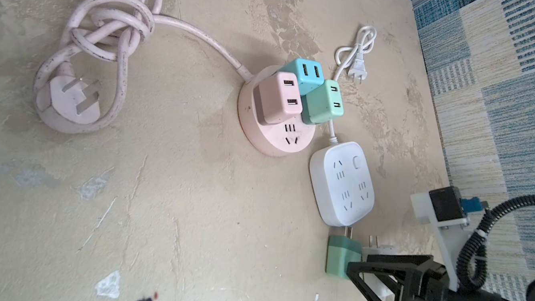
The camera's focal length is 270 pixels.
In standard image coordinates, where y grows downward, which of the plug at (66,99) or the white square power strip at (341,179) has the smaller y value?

the plug

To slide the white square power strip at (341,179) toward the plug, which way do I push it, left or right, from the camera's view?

left

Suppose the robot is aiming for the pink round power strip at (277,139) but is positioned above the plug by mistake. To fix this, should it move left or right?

right

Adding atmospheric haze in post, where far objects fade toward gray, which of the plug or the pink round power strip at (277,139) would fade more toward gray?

the pink round power strip

